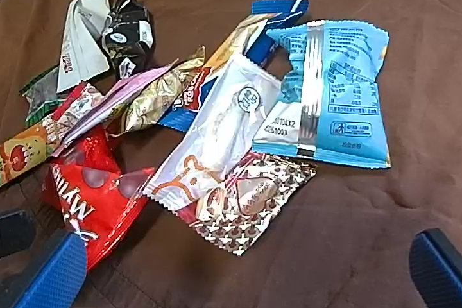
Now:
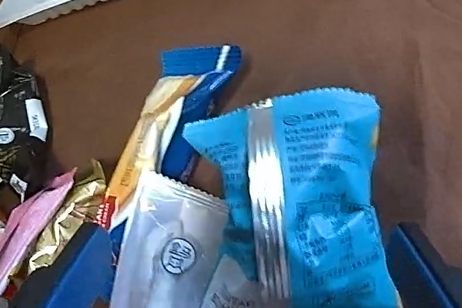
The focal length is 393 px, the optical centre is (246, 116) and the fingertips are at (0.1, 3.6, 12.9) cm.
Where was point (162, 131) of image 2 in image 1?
[250, 35]
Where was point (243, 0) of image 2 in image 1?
out of view
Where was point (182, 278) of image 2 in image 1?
[247, 114]
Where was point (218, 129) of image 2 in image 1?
[289, 30]
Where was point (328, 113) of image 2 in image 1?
[357, 29]
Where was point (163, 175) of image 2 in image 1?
[247, 58]
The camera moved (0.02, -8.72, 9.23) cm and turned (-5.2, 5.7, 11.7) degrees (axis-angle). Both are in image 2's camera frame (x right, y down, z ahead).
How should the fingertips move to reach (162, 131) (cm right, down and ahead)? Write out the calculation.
Same point in image 1: (250, 35)
Lens distortion: small
With the camera's turn undone = (250, 35) rotated by (5.2, -5.7, -11.7) degrees = (190, 2)
Disparity in y = 2 − 131 = -129 px
Pixels from centre = 2 − 116 = -114 px
Depth = (focal length × move down − pixels from centre × move ahead) ÷ disparity = (393 × (-8.72) − (-114) × 9.23) ÷ (-129) = (-3426.96 − (-1052.22)) ÷ (-129) = -2374.74 ÷ (-129) = 18.4 cm
Right of the camera = (x − centre x) × depth ÷ focal length = (162 − 246) × 18.4 ÷ 393 = -3.9 cm
Down from the camera = (y − centre y) × depth ÷ focal length = (131 − 116) × 18.4 ÷ 393 = 0.7 cm
From the fingertips = (right, down, depth) − fingertips = (-3.9, 0.7, 18.4) − (0.1, 3.6, 12.9) = (-4.0, -2.9, 5.5) cm
Is that point where the fingertips would close? no
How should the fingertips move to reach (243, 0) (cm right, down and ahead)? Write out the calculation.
Same point in image 1: out of view, so can't triangulate
Estimated depth ≈ 25.0 cm
Right of the camera ≈ -0.2 cm
Down from the camera ≈ -7.6 cm
From the fingertips = (right, down, depth) − fingertips = (-0.2, -7.6, 25.0) − (0.1, 3.6, 12.9) = (-0.3, -11.2, 12.1) cm
Is that point where the fingertips would close? no
